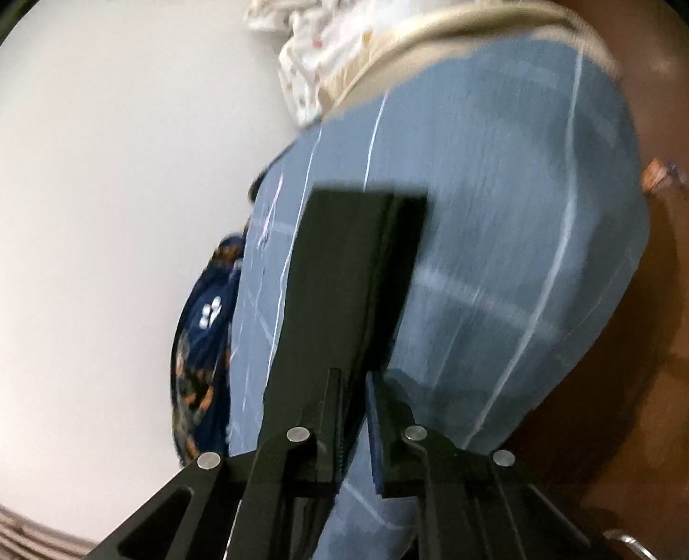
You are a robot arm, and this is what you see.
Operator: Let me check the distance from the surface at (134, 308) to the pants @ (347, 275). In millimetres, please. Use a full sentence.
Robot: The segment joining the surface at (134, 308) and the pants @ (347, 275) has a length of 726 mm.
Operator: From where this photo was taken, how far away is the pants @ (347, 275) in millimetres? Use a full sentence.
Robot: The pants @ (347, 275) sit 152 mm from the camera.
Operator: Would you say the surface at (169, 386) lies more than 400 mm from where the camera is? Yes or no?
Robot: yes
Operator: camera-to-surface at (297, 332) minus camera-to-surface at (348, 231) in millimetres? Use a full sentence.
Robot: Compared with the surface at (348, 231), the surface at (297, 332) is farther from the lens by 52 mm.
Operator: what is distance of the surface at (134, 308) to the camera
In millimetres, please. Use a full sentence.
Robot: The estimated depth of the surface at (134, 308) from the camera is 615 mm.
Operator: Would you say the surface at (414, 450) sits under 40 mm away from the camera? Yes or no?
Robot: no
